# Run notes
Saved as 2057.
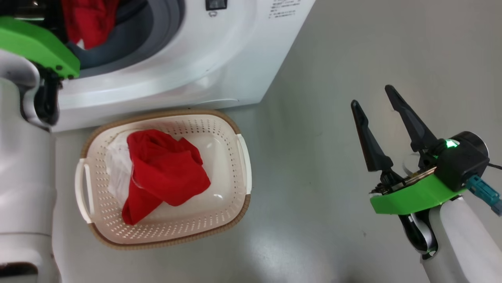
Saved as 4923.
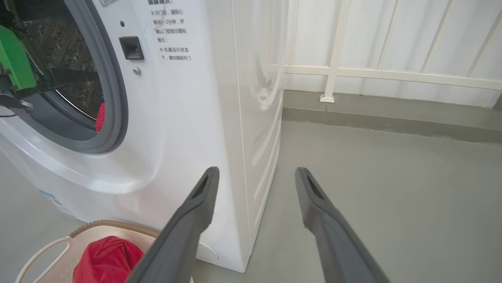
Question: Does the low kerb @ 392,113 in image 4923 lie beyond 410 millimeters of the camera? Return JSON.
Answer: {"estimate": true}

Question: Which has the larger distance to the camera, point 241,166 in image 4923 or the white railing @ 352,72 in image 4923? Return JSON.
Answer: {"estimate": "white railing @ 352,72 in image 4923"}

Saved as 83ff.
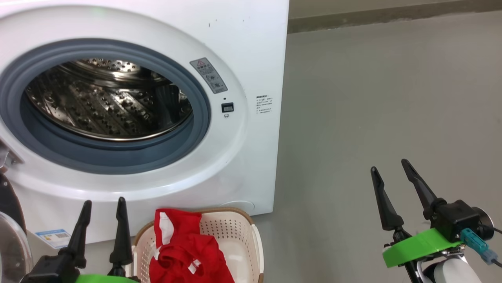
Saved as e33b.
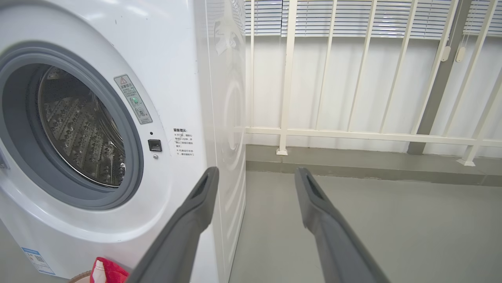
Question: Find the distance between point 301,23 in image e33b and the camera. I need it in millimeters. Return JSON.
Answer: {"estimate_mm": 1121}

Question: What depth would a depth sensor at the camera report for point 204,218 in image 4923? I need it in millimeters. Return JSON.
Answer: {"estimate_mm": 85}

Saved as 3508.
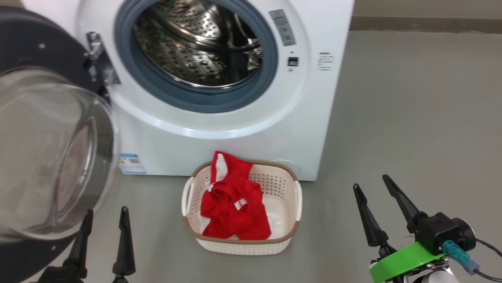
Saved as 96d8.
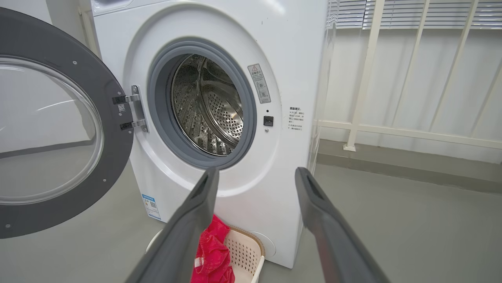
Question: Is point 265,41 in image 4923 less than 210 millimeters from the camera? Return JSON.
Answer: {"estimate": false}

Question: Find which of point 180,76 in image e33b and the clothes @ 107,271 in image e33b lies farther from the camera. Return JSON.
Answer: {"estimate": "clothes @ 107,271 in image e33b"}

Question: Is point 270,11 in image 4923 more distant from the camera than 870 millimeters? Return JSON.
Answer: {"estimate": false}

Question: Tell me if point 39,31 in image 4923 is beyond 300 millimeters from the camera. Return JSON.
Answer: {"estimate": true}

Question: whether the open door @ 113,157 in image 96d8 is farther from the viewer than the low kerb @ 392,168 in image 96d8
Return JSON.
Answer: {"estimate": false}

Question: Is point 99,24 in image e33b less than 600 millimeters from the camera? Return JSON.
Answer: {"estimate": true}

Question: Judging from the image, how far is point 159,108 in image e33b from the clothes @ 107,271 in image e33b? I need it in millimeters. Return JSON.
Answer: {"estimate_mm": 470}

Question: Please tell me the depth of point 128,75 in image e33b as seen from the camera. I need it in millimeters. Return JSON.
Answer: {"estimate_mm": 326}

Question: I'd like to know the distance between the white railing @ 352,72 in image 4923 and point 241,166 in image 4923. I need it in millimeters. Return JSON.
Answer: {"estimate_mm": 1048}

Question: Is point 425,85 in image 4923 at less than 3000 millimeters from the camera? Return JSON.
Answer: {"estimate": true}

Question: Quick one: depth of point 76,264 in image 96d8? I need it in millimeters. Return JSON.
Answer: {"estimate_mm": 676}

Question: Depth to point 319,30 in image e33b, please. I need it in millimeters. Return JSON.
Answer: {"estimate_mm": 1124}

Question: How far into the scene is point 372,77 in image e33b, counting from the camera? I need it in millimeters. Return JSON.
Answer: {"estimate_mm": 1221}

